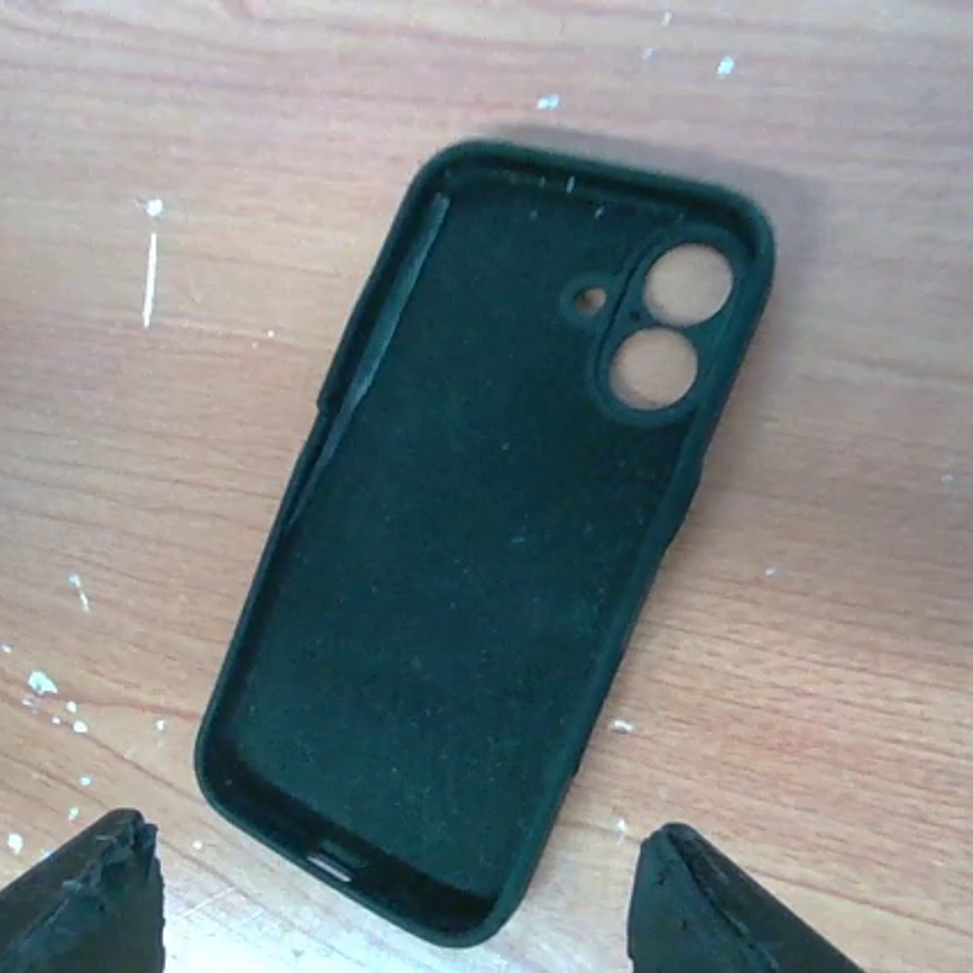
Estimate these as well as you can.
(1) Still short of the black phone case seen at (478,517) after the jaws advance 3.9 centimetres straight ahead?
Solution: yes
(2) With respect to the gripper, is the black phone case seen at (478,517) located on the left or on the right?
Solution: right
